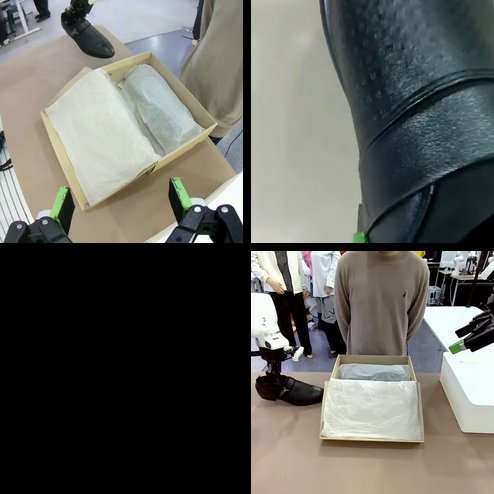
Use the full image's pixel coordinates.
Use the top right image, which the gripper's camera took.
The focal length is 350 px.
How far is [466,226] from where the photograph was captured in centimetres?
9.1

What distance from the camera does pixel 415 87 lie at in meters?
0.106

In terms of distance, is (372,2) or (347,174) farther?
(347,174)

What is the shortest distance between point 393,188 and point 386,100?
0.029 metres

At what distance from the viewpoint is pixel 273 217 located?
0.964 feet

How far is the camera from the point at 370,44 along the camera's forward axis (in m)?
0.120

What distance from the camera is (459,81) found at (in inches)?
4.10

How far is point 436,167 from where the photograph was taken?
0.093 meters

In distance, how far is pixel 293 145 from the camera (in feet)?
0.902

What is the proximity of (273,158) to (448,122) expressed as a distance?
20.8cm

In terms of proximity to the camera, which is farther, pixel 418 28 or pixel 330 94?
pixel 330 94

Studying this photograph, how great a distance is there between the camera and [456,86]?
0.103m

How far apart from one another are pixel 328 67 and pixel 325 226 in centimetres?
14.3

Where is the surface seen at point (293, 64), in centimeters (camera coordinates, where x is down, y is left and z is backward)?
(-4.3, 5.9, -25.6)

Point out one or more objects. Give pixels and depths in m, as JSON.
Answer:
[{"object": "shoe", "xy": [430, 90], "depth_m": 0.104}]

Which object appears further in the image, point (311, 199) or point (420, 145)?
point (311, 199)

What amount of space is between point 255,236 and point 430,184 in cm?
25.7

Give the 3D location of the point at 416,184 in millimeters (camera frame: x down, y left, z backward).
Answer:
(17, -12, -94)
